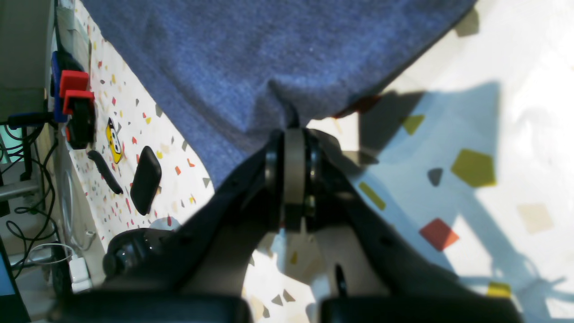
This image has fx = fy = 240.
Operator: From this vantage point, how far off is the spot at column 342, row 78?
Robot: about 10.9 centimeters
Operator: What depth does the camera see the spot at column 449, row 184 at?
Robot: about 9.4 centimeters
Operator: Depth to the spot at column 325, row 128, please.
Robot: about 11.8 centimeters
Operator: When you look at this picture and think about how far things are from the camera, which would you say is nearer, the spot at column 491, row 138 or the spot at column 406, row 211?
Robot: the spot at column 491, row 138
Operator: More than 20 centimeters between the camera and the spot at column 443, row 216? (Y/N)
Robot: N
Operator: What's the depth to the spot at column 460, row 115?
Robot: about 8.8 centimeters
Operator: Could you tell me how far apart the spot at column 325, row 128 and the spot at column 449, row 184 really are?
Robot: about 5.7 centimeters
